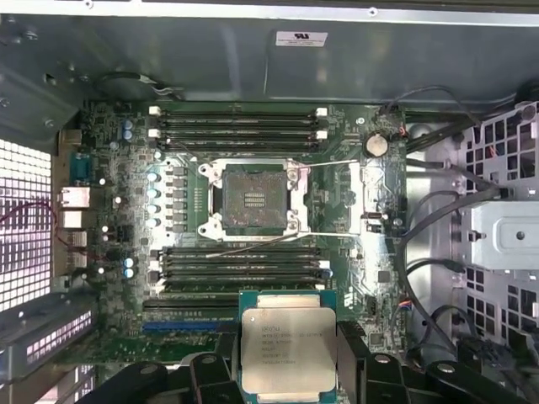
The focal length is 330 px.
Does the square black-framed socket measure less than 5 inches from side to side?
Yep
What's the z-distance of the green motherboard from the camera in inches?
The camera is 11.9 inches from the green motherboard.
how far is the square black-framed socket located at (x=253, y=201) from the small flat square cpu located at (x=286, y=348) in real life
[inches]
Around 7.0 inches, point to point.
